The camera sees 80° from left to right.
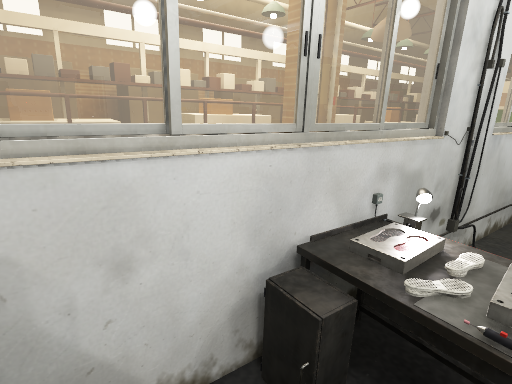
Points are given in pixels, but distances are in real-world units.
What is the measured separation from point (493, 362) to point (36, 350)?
1574 mm

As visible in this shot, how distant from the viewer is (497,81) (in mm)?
2871

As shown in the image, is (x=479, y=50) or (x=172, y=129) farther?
(x=479, y=50)

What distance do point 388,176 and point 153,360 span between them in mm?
1862

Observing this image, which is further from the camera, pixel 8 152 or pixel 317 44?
pixel 317 44

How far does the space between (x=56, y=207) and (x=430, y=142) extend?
2.543 metres

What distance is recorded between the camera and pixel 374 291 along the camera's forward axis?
4.363ft

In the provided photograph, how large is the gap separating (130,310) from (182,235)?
0.376 metres

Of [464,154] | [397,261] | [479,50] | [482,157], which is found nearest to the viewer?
[397,261]

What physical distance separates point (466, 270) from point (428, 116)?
1545 mm

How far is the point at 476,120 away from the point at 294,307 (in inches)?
104.90

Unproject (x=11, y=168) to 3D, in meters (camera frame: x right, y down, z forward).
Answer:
(-0.760, -0.073, 0.957)

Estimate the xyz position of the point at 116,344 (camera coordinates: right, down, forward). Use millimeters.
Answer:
(-591, 646, 1303)

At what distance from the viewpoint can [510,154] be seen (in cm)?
364.0

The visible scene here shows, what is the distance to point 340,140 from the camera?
1.912 m

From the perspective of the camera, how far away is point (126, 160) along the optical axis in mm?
1149

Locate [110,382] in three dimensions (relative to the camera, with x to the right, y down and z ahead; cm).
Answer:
(-62.8, 82.3, 132.9)

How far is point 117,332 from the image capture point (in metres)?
1.292

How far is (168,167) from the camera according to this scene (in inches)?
49.19

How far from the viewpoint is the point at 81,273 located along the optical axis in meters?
1.152

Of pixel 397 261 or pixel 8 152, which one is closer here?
pixel 8 152

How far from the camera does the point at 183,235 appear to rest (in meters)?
1.364

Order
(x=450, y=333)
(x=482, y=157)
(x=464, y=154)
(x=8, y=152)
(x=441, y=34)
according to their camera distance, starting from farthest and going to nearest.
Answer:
(x=482, y=157)
(x=464, y=154)
(x=441, y=34)
(x=450, y=333)
(x=8, y=152)
